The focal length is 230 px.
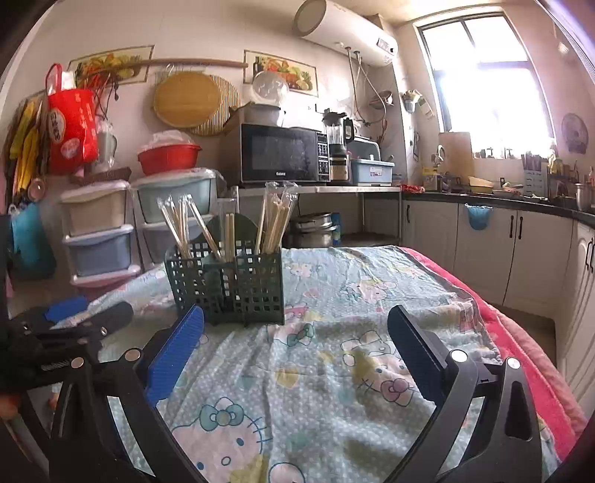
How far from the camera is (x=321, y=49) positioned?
4.407ft

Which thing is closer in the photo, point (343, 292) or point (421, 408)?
point (421, 408)

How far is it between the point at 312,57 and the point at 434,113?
1156mm

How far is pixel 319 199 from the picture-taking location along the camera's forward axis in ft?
5.031

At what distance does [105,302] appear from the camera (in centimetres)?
35.3

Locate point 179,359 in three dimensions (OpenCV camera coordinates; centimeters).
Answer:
(-4.9, 4.9, 7.9)

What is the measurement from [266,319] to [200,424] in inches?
7.49

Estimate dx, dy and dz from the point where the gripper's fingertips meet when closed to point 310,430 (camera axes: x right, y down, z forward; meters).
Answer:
(0.011, 0.115, 0.011)

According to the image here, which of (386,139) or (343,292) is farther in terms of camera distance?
(386,139)

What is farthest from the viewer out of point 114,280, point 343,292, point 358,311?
point 114,280

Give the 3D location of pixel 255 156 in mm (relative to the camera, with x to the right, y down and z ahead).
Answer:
(-163, -361, 881)

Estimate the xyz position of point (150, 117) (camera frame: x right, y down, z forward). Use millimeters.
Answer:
(-750, -659, 869)

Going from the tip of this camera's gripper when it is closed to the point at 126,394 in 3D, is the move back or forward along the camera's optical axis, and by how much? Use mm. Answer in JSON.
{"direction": "back", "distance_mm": 85}

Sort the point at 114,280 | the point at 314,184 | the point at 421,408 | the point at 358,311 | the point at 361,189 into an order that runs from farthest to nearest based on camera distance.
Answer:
the point at 361,189 > the point at 314,184 > the point at 114,280 > the point at 358,311 > the point at 421,408

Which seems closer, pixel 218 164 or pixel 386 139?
pixel 218 164

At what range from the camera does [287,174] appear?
0.978 metres

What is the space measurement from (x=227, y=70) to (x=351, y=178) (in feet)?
3.278

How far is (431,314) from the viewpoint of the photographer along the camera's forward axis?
27.4cm

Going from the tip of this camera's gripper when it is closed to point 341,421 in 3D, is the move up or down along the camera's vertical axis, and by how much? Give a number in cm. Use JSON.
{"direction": "down", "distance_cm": 11.3}

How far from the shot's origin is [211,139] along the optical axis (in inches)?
42.50

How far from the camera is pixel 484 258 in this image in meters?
1.015

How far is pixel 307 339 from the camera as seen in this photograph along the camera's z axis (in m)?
0.274

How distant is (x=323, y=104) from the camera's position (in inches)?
56.85

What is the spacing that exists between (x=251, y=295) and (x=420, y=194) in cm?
142.5

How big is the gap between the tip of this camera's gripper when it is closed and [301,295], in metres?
0.283

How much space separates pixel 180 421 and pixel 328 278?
0.393 metres

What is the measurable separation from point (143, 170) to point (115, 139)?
1.165 ft
